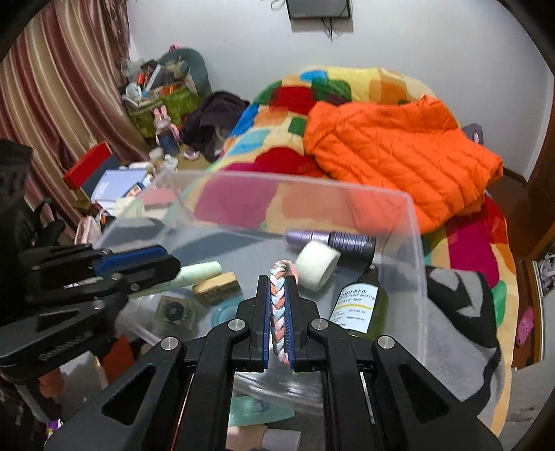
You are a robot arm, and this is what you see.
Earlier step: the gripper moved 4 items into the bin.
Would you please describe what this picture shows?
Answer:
A black gripper reaches over a clear plastic bin holding assorted small items, with a bed or sofa covered in colourful fabrics behind it.
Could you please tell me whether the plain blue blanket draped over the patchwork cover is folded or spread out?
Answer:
The plain blanket draped over the patchwork cover is actually orange, not blue.
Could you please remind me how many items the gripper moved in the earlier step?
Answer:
The gripper moved 4 items.
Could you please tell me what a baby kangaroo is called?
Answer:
A joey.
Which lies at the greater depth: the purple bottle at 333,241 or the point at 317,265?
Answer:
the purple bottle
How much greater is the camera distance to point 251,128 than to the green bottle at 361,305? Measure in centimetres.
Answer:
approximately 49.8 cm
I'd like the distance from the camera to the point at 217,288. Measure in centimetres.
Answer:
approximately 16.9 cm
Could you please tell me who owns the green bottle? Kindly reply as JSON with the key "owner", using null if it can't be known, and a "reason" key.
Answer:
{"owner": null, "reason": "The photo can't show who owns the bottle."}
